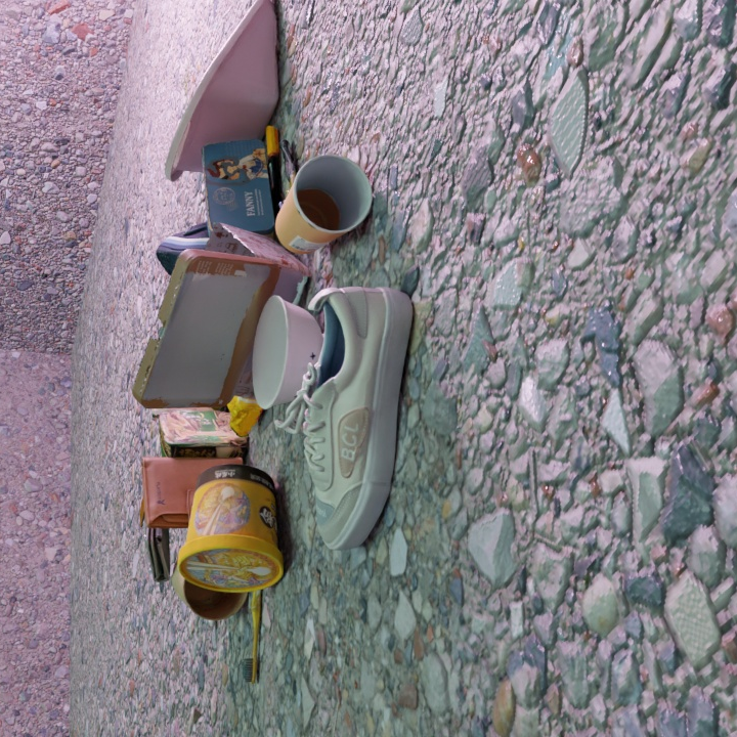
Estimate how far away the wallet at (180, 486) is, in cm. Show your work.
Opposite edges: (142, 462), (242, 462)
Real size parallel to the image plane ≈ 12.6 cm
Apparent size = 242 − 142 = 100 px
Focal length ≈ 940 px
Distance from the camera = focal length × real size / apparent size = 940 × 12.6 / 100 = 118.4 cm
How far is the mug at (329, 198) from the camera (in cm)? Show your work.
Opposite edges: (320, 155), (320, 248)
Real size parallel to the image plane ≈ 9.4 cm
Apparent size = 248 − 155 = 93 px
Distance from the camera = focal length × real size / apparent size = 940 × 9.4 / 93 = 95.0 cm
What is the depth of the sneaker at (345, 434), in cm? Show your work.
Opposite edges: (362, 286), (329, 549)
Real size parallel to the image plane ≈ 23.2 cm
Apparent size = √((362 − 329)² + (549 − 286)²) = 265 px
Distance from the camera = focal length × real size / apparent size = 940 × 23.2 / 265 = 82.3 cm
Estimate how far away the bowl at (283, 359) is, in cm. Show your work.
Opposite edges: (307, 310), (259, 406)
Real size parallel to the image plane ≈ 11.2 cm
Apparent size = √((307 − 259)² + (406 − 310)²) = 107 px
Distance from the camera = focal length × real size / apparent size = 940 × 11.2 / 107 = 98.4 cm
